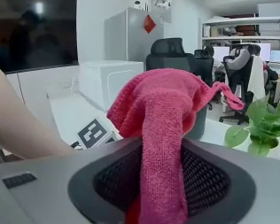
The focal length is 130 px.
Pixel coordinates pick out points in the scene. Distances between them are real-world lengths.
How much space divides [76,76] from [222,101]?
1805 millimetres

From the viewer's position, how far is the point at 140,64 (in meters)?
0.796

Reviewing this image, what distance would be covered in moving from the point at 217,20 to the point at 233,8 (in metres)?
1.139

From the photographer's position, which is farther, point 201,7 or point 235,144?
point 201,7

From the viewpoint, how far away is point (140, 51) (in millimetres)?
1240

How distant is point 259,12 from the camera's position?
2188 millimetres

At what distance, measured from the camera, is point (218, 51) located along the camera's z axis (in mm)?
2164

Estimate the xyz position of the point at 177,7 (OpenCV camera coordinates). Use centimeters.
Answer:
(56.8, -167.7, 166.6)

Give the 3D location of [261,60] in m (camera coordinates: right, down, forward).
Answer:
(1.261, -0.460, 0.965)

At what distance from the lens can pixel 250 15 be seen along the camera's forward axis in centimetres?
262.6

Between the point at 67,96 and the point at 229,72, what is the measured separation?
69.24 inches

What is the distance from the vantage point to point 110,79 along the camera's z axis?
707 mm

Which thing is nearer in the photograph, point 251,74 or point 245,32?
point 251,74

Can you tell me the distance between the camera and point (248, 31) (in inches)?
113.82

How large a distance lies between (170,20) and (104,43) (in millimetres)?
1089

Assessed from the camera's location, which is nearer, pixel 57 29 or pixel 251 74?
pixel 57 29

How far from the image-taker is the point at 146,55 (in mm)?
1293
